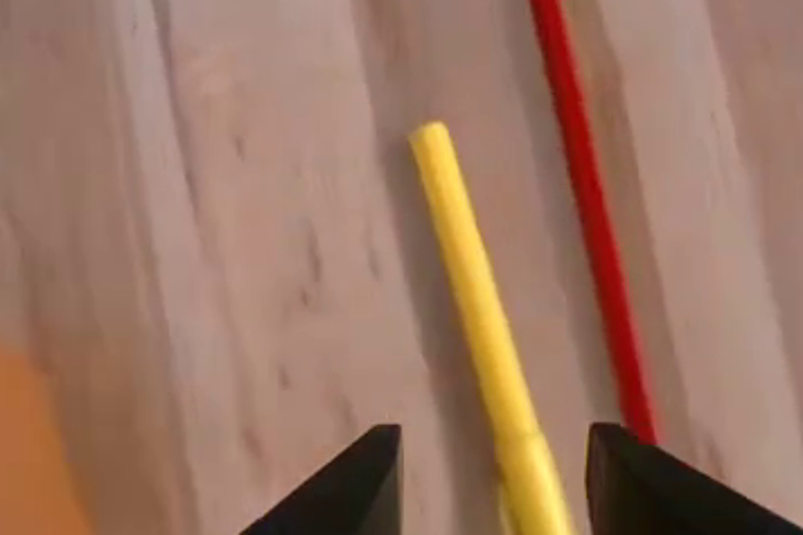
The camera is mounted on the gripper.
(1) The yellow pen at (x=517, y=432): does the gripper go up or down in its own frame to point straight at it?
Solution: Shift down.
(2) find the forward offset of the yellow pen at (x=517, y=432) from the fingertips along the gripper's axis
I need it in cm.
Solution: Around 5.4 centimetres to go.
